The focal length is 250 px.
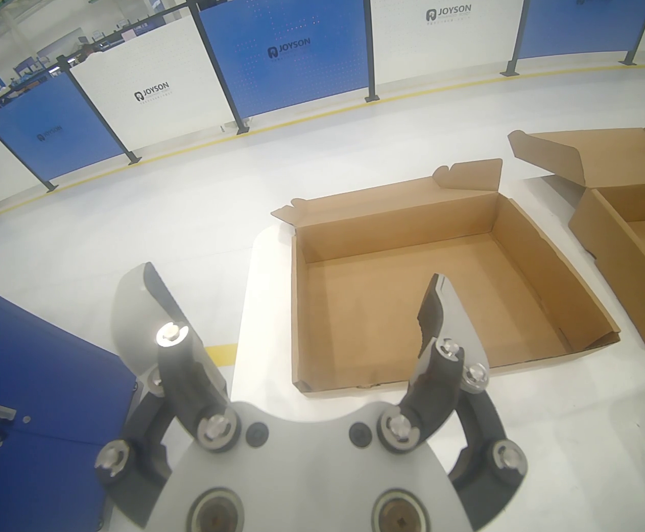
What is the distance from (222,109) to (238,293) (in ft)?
7.734

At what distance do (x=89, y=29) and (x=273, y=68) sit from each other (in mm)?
2123

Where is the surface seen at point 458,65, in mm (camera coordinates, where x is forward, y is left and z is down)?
(2475, -1434, -2114)

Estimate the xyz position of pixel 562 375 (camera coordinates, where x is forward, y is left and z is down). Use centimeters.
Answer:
(25.6, -26.3, 11.9)

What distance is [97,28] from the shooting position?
7.210 ft

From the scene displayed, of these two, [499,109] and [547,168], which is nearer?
[547,168]

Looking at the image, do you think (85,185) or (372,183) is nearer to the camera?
(372,183)

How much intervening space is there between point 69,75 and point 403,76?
3451 millimetres

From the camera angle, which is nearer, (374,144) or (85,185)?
(374,144)

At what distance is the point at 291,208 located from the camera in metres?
0.454

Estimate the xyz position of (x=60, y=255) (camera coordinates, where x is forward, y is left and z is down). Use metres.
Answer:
(1.944, 2.326, -0.092)

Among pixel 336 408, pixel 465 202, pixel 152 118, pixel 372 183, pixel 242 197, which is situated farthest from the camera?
pixel 152 118

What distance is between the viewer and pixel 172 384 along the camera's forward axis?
0.065 meters

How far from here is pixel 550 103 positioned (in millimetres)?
2025

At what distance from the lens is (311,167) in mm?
2032

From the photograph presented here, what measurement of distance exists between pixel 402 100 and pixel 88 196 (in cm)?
364.3

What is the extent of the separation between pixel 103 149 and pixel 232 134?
1.631 meters

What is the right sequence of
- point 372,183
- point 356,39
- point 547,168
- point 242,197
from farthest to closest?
point 356,39
point 242,197
point 372,183
point 547,168

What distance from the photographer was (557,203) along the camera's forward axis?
0.408m

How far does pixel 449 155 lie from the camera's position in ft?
5.890

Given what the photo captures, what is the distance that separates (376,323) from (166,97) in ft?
10.841

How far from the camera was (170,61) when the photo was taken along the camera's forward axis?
7.163 ft

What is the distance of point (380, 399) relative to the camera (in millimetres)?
279
